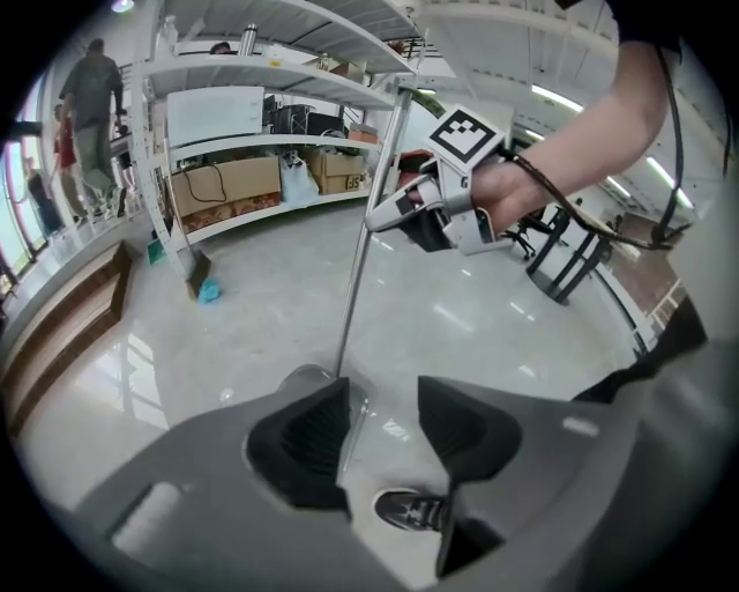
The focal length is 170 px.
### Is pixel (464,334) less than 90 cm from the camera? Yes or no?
Yes

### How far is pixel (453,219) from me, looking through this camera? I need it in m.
0.163 m

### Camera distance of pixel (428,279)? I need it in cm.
95.2 cm

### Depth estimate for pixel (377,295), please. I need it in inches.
31.4 in

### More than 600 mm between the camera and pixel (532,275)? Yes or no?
Yes

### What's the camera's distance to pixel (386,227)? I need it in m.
0.211 m

